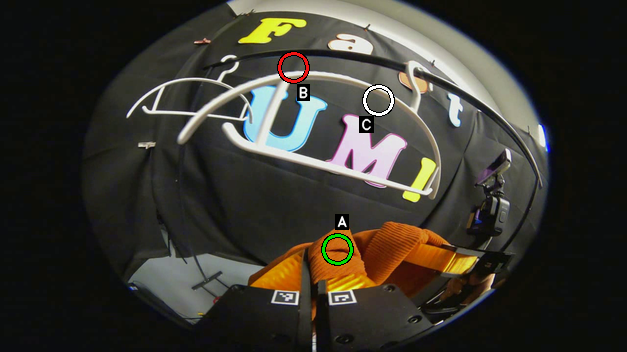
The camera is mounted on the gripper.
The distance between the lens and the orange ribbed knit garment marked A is 11.0 centimeters.
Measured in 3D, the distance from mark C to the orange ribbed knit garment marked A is 71.5 centimeters.
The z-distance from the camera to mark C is 58.1 centimeters.
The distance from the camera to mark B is 51.7 centimeters.
